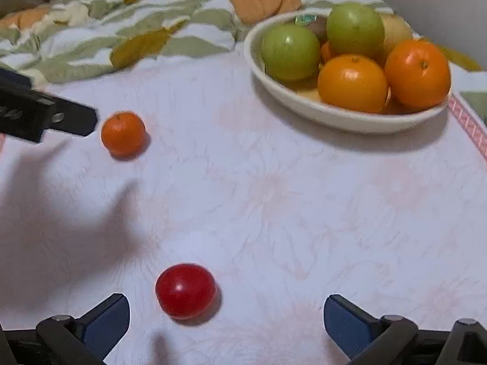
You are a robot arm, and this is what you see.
Prompt: Coming at the green apple seen at <289, 49> from the same side as the red tomato seen at <185, 288>: is that the left or right in the camera image?
Response: Left

Prompt: If a depth image from this camera shows near things brighter, would the red tomato seen at <185, 288> appear darker than the green apple seen at <289, 49>?
Response: No

Prompt: An arm moving in from the image's left side grabs the first object it reaches horizontally. Which is it, the green apple seen at <289, 49> or the red tomato seen at <185, 288>?
Response: The red tomato

